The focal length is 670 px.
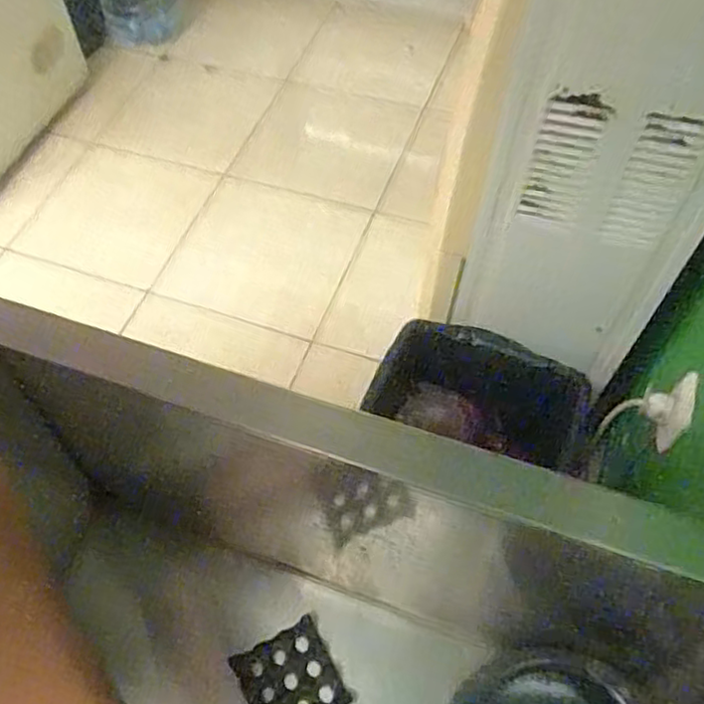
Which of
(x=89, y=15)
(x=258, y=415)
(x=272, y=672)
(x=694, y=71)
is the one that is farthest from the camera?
(x=89, y=15)

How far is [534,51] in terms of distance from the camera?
0.778 m

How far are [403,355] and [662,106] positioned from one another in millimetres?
449

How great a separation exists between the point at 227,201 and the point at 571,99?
47.29 inches

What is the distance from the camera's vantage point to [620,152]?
748 millimetres

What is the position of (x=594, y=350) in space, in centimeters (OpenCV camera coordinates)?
(34.5, -0.1, 100.9)

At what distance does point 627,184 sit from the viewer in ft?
2.571

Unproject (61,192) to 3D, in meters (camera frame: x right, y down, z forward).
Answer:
(-0.781, -0.428, 1.752)

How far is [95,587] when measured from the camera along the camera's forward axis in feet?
1.721

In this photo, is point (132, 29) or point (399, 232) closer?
point (399, 232)

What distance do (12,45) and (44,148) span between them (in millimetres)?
254

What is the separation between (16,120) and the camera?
1709 millimetres

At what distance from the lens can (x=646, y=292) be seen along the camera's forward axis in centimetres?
90.8

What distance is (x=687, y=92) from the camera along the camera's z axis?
67.1 cm

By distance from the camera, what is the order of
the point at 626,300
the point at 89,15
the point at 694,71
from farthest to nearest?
the point at 89,15 → the point at 626,300 → the point at 694,71

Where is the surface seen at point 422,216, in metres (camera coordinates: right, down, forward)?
(0.167, -0.329, 1.677)

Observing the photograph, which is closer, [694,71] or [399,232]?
[694,71]

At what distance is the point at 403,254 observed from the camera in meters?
1.630

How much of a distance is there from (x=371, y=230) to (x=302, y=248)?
185 mm

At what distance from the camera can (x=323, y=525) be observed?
567 mm

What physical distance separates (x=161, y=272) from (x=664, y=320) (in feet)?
4.131

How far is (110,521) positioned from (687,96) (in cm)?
65.3

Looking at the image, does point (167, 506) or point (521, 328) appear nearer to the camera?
point (167, 506)
